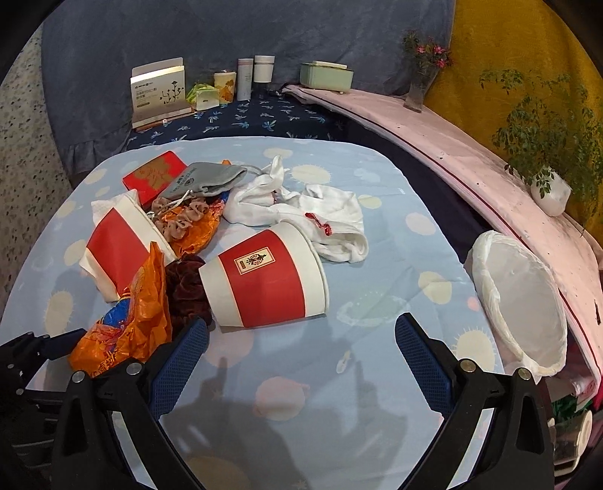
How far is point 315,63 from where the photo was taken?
672 millimetres

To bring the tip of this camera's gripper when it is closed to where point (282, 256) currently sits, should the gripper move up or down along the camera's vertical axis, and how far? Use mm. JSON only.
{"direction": "up", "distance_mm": 34}

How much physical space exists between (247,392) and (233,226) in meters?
0.175

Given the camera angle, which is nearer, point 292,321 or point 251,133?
point 292,321

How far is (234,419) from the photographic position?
0.130m

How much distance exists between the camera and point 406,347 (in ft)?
0.307

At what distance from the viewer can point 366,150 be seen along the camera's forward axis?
461 millimetres

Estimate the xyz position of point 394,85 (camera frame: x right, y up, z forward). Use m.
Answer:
(0.493, 0.911, 0.952)

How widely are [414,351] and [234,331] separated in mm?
138

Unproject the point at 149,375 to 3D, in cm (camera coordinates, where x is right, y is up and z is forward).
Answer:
(-5.4, -4.3, 6.1)

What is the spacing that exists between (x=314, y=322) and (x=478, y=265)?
228mm

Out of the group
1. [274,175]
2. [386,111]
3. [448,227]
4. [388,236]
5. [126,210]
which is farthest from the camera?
[386,111]

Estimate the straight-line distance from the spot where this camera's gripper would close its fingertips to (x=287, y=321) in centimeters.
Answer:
6.2

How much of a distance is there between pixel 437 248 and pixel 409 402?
198 millimetres

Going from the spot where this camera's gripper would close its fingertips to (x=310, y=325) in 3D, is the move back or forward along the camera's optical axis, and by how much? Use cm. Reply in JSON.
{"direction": "forward", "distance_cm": 5.8}

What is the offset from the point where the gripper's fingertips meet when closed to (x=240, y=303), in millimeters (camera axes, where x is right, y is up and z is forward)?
(-45, 1, 28)

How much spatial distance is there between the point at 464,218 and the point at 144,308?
65.6 cm

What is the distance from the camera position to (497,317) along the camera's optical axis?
0.188m

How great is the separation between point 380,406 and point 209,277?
0.530 ft

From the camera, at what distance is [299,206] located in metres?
0.269

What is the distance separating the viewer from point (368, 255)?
0.806ft

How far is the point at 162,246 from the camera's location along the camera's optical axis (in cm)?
18.9

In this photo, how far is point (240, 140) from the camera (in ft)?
1.356

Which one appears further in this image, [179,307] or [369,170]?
[369,170]

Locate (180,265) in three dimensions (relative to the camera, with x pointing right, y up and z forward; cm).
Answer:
(-10.1, -1.0, 17.4)

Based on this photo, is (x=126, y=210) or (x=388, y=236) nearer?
(x=126, y=210)

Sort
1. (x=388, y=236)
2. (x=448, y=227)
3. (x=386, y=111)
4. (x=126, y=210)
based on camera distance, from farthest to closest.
(x=386, y=111), (x=448, y=227), (x=388, y=236), (x=126, y=210)
